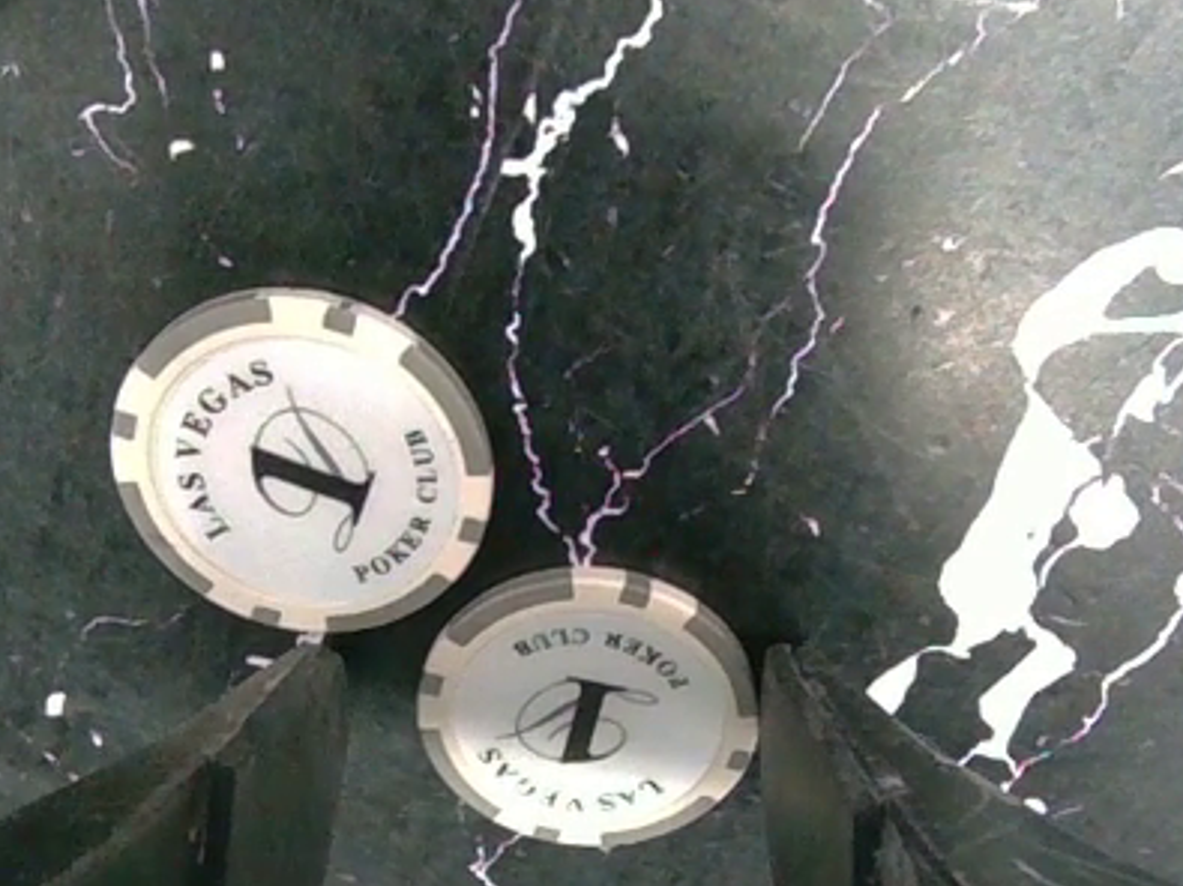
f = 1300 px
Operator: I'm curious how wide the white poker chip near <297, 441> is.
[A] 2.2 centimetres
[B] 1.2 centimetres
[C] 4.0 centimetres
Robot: [C] 4.0 centimetres
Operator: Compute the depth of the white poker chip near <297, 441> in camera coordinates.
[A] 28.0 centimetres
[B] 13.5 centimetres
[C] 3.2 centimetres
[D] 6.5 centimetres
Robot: [B] 13.5 centimetres
